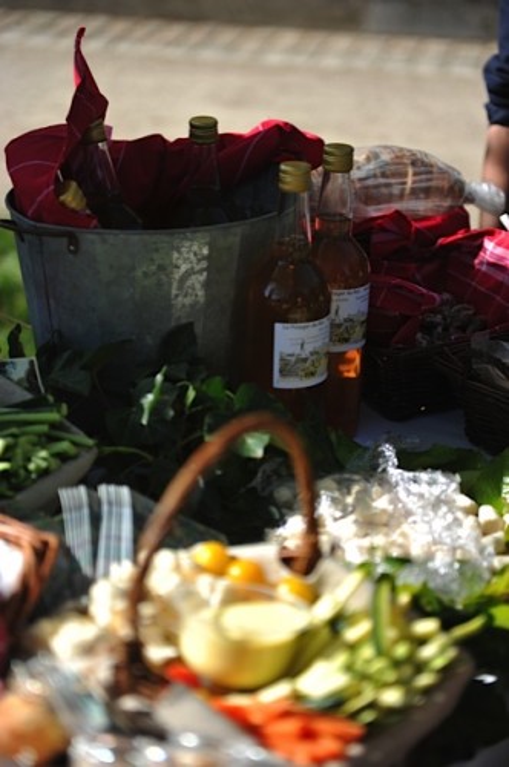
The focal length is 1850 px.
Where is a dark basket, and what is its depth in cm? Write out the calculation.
Position in the image: (408, 381)
Edges: (364, 379), (451, 384)
Apparent span = sqrt((451 - 364)^2 + (384 - 379)^2) = 87 px
Physical span ≈ 9.6 cm
Depth = focal length * physical span / apparent span = 1850 * 9.6 / 87 = 204.1 cm
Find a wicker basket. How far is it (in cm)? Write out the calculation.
Position in the image: (175, 503)
Edges: (114, 691), (285, 424)
Apparent span = sqrt((285 - 114)^2 + (691 - 424)^2) = 317 px
Physical span ≈ 24.3 cm
Depth = focal length * physical span / apparent span = 1850 * 24.3 / 317 = 141.8 cm
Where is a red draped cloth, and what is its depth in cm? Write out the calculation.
Position in the image: (138, 157)
Edges: (6, 163), (319, 151)
Apparent span = sqrt((319 - 6)^2 + (163 - 151)^2) = 313 px
Physical span ≈ 34.0 cm
Depth = focal length * physical span / apparent span = 1850 * 34.0 / 313 = 201.0 cm
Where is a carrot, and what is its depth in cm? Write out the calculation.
Position in the image: (338, 727)
Edges: (310, 720), (364, 734)
Apparent span = sqrt((364 - 310)^2 + (734 - 720)^2) = 56 px
Physical span ≈ 4.2 cm
Depth = focal length * physical span / apparent span = 1850 * 4.2 / 56 = 138.8 cm
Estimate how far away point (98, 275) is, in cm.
187.1
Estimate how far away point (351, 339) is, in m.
1.941
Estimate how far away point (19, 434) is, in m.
1.730
